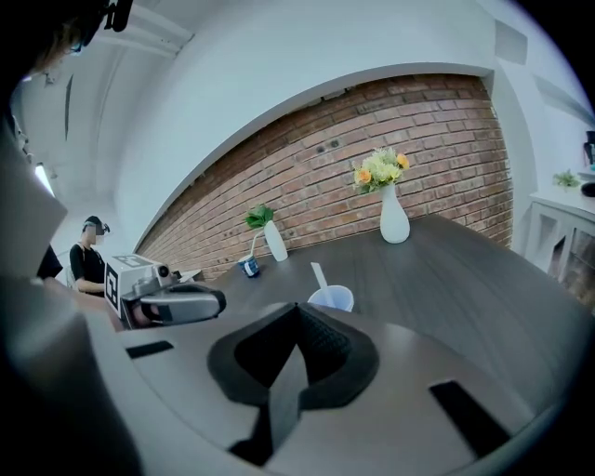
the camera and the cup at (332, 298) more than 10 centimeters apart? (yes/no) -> yes
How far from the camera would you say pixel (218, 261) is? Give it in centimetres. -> 106.4 centimeters
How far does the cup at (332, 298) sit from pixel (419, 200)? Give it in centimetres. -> 65.2 centimeters
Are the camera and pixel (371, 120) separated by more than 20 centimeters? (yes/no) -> yes
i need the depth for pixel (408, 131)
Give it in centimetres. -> 45.5 centimeters
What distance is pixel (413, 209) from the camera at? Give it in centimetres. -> 55.4 centimeters
